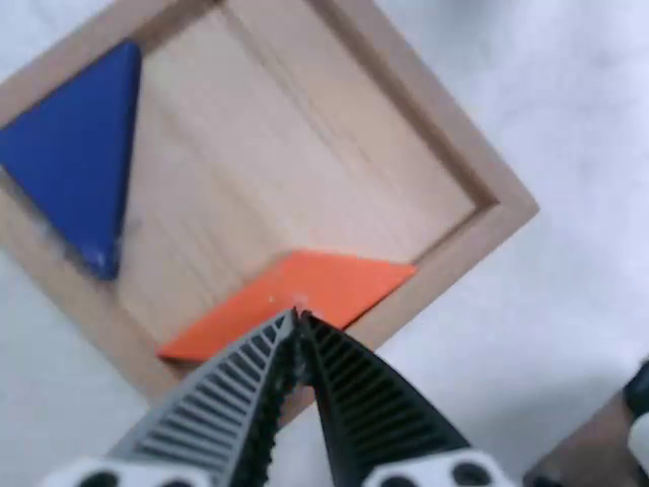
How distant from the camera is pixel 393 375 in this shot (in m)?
0.099

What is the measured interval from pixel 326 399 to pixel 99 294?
7.6cm

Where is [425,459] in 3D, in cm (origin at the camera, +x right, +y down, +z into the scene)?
(1.7, 3.7, 7.8)

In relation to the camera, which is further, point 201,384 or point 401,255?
point 401,255

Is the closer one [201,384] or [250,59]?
[201,384]

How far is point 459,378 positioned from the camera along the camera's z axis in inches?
5.44

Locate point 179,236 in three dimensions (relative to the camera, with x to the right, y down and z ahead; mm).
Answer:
(-43, -2, 136)

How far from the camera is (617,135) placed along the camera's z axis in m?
0.139

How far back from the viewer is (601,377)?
140mm

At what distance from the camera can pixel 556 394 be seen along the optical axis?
140mm

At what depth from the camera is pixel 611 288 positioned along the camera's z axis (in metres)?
0.140

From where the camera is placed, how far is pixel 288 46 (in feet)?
0.447

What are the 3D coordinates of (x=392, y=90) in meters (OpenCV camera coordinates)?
(0.021, -0.046, 0.138)

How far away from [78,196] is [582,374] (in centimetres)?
15.8

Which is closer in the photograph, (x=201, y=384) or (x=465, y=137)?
(x=201, y=384)

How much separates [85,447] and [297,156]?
0.346ft

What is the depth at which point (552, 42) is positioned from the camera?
5.42 inches

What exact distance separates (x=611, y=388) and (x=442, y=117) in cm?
9.8

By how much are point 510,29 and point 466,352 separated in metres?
0.097

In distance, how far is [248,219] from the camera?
13.6cm

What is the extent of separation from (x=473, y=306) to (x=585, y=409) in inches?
1.87
